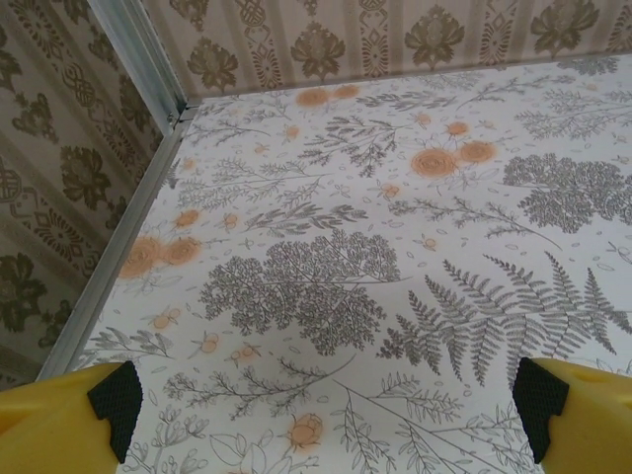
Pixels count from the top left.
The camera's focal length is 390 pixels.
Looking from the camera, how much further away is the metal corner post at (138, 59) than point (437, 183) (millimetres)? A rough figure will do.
Something like 143 mm.
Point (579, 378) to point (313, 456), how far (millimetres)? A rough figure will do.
The distance is about 184 mm.
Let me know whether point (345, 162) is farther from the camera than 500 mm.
no
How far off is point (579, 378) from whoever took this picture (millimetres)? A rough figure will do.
Its depth is about 77 mm.
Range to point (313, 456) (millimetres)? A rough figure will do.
It's 222 mm away.
